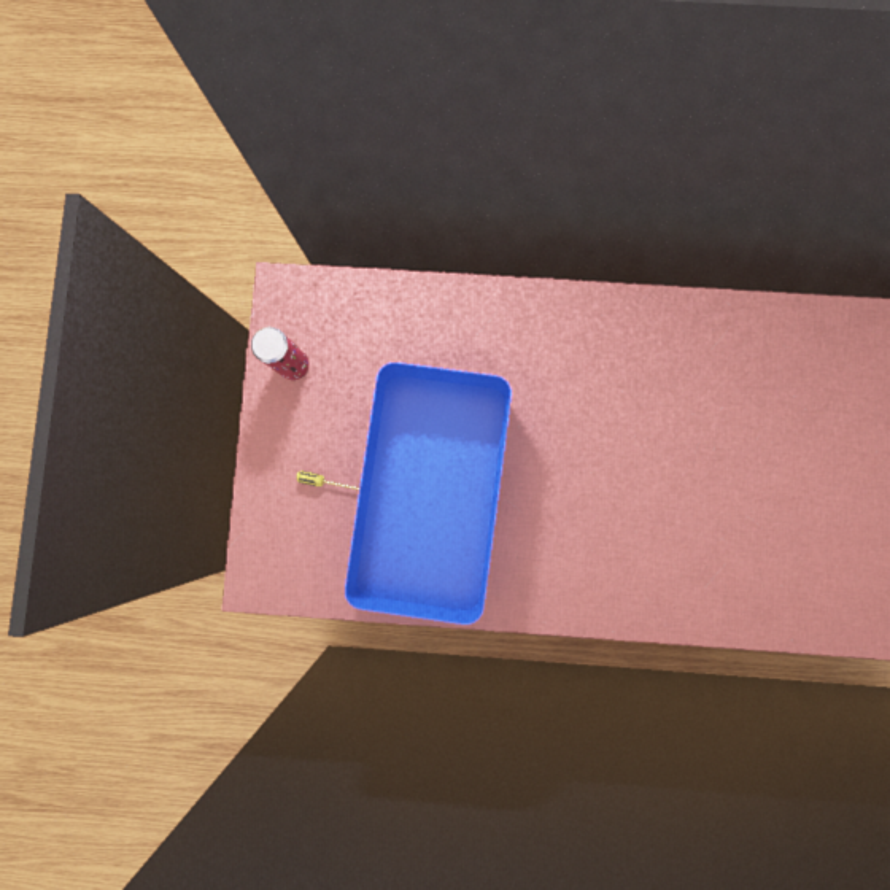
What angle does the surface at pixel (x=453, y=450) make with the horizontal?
0°.

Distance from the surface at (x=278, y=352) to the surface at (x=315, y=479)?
21.4cm.

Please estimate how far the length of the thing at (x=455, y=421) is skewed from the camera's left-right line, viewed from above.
82°.

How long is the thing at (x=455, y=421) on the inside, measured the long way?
36.2cm.

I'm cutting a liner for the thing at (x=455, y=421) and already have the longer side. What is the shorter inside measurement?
19.9cm.

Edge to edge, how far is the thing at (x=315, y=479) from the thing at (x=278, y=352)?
15.1cm.

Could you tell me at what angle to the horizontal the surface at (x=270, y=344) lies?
0°.

